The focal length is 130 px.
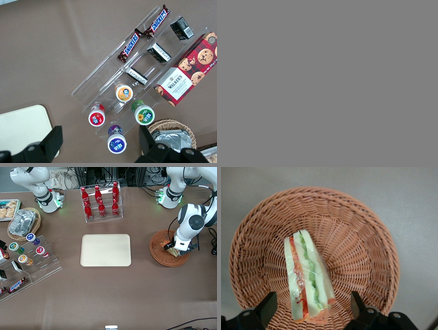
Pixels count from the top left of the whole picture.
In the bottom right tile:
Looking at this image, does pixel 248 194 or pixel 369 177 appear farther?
pixel 248 194

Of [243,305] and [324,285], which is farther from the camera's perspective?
[243,305]

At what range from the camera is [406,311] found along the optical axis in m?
0.281

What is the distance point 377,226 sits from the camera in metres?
0.198

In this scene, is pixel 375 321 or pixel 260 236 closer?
pixel 375 321

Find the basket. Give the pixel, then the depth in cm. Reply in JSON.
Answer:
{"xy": [363, 245], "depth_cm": 24.8}

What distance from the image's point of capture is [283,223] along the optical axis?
0.806 ft

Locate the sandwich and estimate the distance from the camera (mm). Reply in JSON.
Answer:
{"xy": [307, 282], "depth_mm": 185}

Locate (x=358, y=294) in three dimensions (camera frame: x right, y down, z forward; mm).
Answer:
(29, 47, 138)

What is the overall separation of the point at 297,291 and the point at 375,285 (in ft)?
0.474

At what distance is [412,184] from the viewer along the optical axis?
230mm

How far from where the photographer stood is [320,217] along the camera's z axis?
0.242 meters

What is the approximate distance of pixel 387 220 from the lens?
0.245 meters

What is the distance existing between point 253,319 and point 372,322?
0.087 meters

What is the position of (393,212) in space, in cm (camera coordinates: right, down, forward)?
(11.6, -6.9, 24.2)

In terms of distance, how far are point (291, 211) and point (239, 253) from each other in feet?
0.377

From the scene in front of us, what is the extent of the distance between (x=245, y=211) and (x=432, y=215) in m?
0.356

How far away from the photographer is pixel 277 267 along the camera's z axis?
268 millimetres

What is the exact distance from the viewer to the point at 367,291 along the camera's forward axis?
0.259 metres
